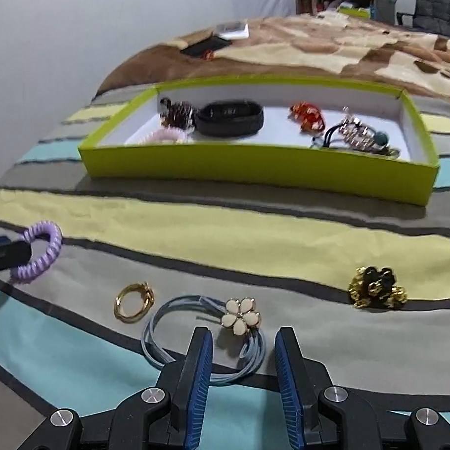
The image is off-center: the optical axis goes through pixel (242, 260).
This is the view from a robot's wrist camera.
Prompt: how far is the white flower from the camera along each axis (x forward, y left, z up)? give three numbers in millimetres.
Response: (127, 0, -24)

